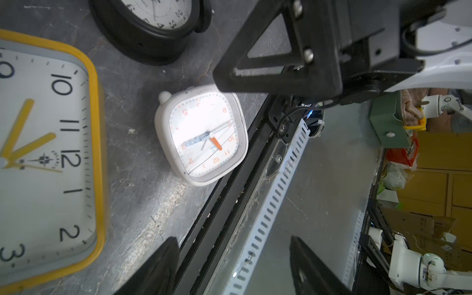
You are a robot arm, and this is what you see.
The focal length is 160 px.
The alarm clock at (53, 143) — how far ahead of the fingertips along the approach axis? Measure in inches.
Roughly 1.6 inches.
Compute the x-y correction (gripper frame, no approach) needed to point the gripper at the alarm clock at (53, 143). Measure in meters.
It's 0.127 meters left and 0.039 meters up in the gripper's frame.
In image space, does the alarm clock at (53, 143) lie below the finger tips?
No.
